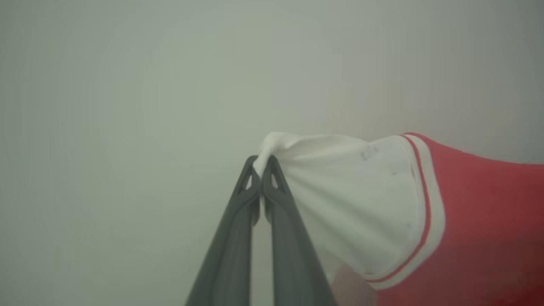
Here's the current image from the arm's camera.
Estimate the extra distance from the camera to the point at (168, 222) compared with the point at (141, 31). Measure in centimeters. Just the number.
6.7
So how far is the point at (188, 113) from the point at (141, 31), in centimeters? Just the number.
11.2
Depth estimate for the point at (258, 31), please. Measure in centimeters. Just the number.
25.2
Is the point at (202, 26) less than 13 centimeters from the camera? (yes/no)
No.
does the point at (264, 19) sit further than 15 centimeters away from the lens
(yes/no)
Yes.
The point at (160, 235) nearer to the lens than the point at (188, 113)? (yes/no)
No.
